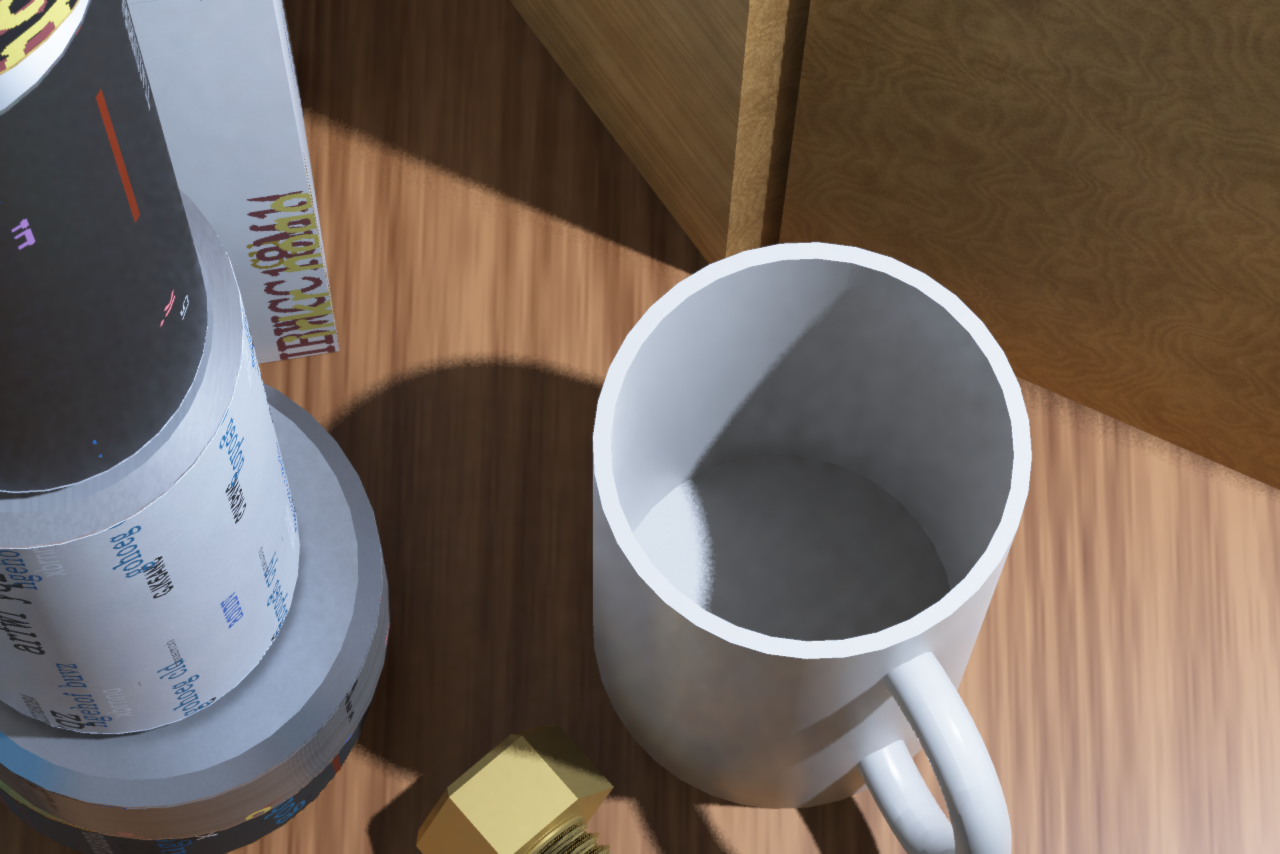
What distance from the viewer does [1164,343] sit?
705mm

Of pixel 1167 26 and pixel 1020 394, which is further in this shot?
pixel 1020 394

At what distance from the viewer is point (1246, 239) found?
0.647m

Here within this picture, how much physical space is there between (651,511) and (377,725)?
6.9 cm

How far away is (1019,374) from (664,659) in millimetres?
133

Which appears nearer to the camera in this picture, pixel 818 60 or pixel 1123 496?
pixel 818 60

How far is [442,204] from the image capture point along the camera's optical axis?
0.764 metres

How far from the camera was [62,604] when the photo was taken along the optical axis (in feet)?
1.880

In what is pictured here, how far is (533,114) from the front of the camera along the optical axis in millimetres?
771

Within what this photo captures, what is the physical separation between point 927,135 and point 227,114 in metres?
0.127

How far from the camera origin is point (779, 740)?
2.206ft

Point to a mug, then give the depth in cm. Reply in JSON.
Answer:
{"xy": [809, 521], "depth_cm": 73.9}

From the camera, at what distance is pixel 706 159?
713mm

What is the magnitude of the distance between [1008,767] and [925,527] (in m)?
0.050

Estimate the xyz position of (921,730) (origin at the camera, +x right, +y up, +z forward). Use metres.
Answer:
(0.048, -0.052, 0.631)

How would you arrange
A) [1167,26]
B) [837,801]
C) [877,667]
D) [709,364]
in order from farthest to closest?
[837,801] > [709,364] > [877,667] > [1167,26]

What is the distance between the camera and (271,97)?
0.631m

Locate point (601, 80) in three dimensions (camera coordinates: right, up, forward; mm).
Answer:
(-8, 70, 748)
